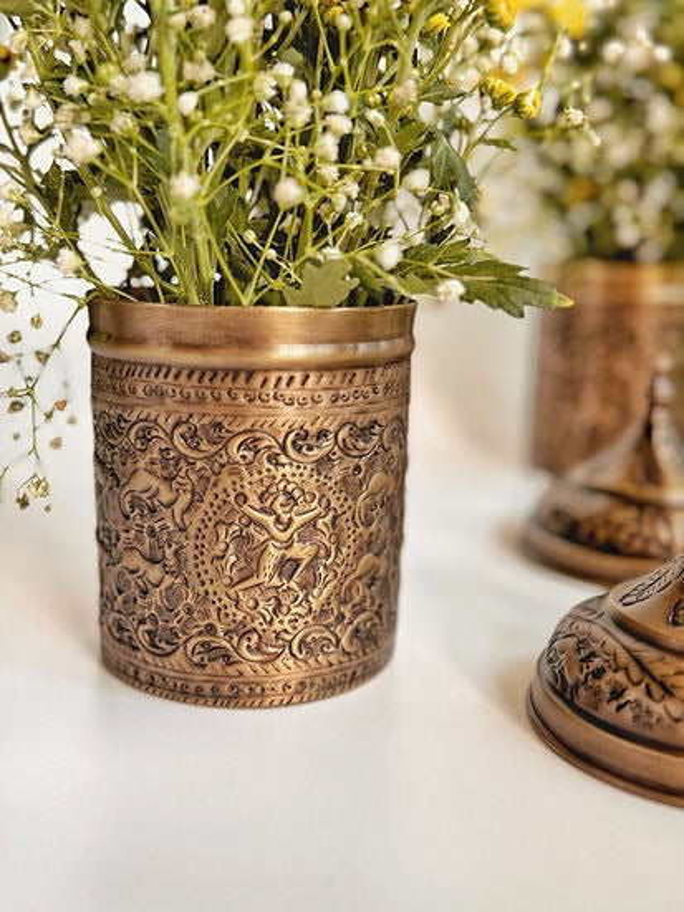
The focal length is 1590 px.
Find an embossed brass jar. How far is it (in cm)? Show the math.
Position in the image: (249, 495)
Edge pixels: (245, 704), (252, 310)
Size in pixels = sqrt((252 - 245)**2 + (704 - 310)**2) = 394 px
Real size ~ 10.7 cm
Distance = focal length * real size / size in pixels = 1590 * 10.7 / 394 = 43.2 cm
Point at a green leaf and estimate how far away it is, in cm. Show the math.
Position in the image: (507, 287)
Edge pixels: (449, 270), (570, 305)
Size in pixels = sqrt((570 - 449)**2 + (305 - 270)**2) = 126 px
Real size ~ 3.2 cm
Distance = focal length * real size / size in pixels = 1590 * 3.2 / 126 = 40.4 cm
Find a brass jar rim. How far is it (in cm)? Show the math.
Position in the image: (250, 335)
Edge pixels: (88, 331), (413, 341)
Size in pixels = sqrt((413 - 88)**2 + (341 - 331)**2) = 325 px
Real size ~ 8.5 cm
Distance = focal length * real size / size in pixels = 1590 * 8.5 / 325 = 41.6 cm
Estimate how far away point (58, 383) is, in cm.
62.3
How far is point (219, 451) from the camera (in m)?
0.424
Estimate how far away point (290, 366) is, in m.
0.419
